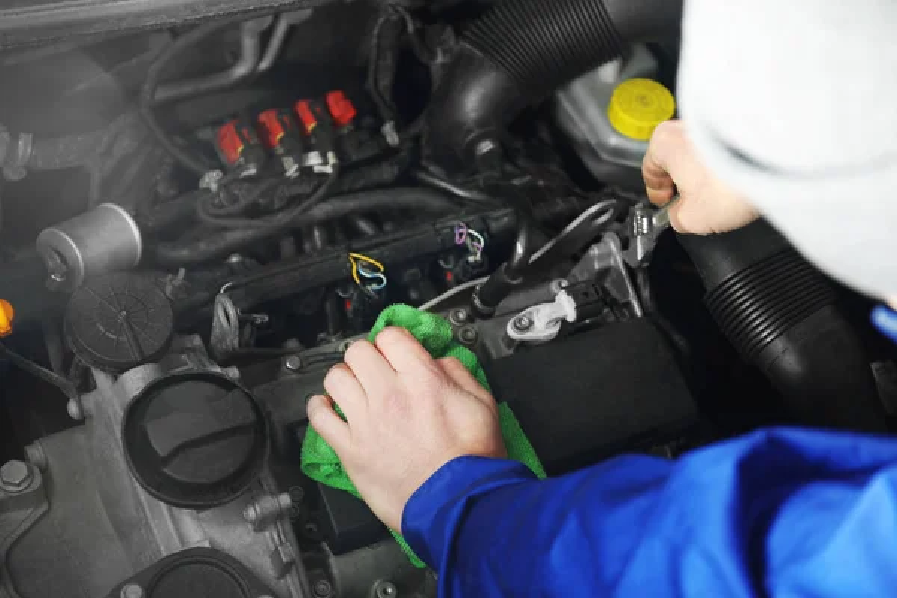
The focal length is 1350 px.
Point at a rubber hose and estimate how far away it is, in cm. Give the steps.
Position in the image: (311, 217)
Opposite edges: (156, 256), (446, 196)
Span in the image = sqrt((446 - 156)**2 + (256 - 196)**2) = 296 px
Actual span ~ 25.4 cm
Depth = focal length * actual span / span in the image = 1350 * 25.4 / 296 = 115.8 cm
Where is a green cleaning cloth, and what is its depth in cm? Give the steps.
Position in the image: (437, 347)
Opposite edges: (320, 482), (476, 356)
Span in the image = sqrt((476 - 320)**2 + (482 - 356)**2) = 201 px
Actual span ~ 15.0 cm
Depth = focal length * actual span / span in the image = 1350 * 15.0 / 201 = 100.7 cm
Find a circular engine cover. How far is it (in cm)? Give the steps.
Position in the image: (195, 440)
Opposite edges: (123, 429), (266, 449)
Span in the image = sqrt((266 - 123)**2 + (449 - 429)**2) = 144 px
Actual span ~ 10.4 cm
Depth = focal length * actual span / span in the image = 1350 * 10.4 / 144 = 97.5 cm
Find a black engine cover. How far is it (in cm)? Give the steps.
Position in the image: (595, 395)
Opposite edges: (500, 399), (686, 389)
Span in the image = sqrt((686 - 500)**2 + (399 - 389)**2) = 186 px
Actual span ~ 14.7 cm
Depth = focal length * actual span / span in the image = 1350 * 14.7 / 186 = 106.7 cm
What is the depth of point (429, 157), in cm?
123.5
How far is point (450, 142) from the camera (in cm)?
121.9
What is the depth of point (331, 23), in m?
1.275
